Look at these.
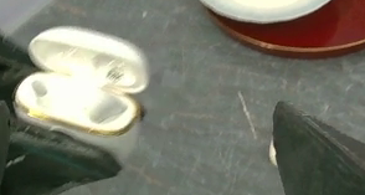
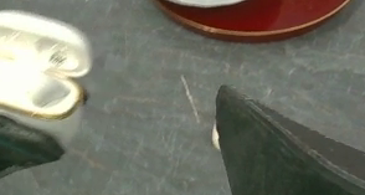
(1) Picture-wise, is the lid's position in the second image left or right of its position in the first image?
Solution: Left.
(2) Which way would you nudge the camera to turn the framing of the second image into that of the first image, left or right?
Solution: Left.
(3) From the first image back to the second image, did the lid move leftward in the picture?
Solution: Yes.
